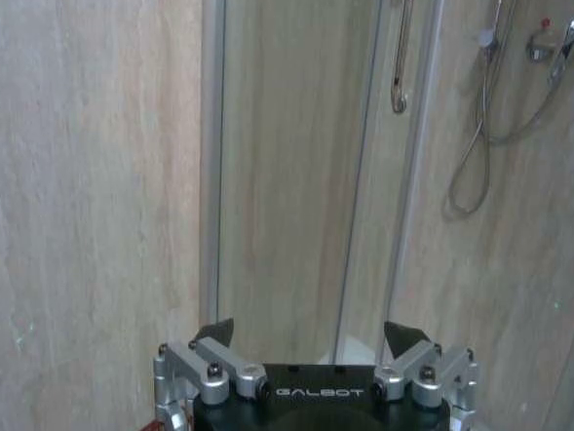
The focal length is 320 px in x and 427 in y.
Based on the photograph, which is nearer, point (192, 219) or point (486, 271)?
point (192, 219)

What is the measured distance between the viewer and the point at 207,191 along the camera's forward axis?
0.667 metres

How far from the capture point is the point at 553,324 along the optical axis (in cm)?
91.5

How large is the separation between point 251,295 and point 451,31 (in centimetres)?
88.5

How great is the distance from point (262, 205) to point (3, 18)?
0.458 metres

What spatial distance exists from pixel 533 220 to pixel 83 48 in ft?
3.757

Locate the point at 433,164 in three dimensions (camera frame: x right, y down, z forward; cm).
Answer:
(50.4, -13.2, 108.3)

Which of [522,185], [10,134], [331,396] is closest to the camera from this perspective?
[331,396]

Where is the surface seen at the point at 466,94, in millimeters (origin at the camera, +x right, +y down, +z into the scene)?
(573, -291, 1001)

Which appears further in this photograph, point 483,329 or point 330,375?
point 483,329

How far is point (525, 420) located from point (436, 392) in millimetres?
1211

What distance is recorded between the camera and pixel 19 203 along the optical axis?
0.467m

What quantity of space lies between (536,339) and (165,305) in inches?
42.07

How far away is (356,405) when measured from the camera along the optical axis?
11.8 cm

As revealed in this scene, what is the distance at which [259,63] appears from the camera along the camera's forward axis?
636 mm

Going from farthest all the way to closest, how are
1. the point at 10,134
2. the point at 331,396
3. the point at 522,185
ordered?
the point at 522,185 → the point at 10,134 → the point at 331,396

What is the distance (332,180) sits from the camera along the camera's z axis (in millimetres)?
1053

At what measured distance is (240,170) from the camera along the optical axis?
71.0cm

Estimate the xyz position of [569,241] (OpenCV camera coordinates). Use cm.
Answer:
(79.8, 5.5, 87.0)

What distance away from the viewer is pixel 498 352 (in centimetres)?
101.7

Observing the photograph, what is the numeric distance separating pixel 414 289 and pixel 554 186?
484 millimetres

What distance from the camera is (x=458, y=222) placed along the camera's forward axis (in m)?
1.051

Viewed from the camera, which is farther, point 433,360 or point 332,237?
point 332,237
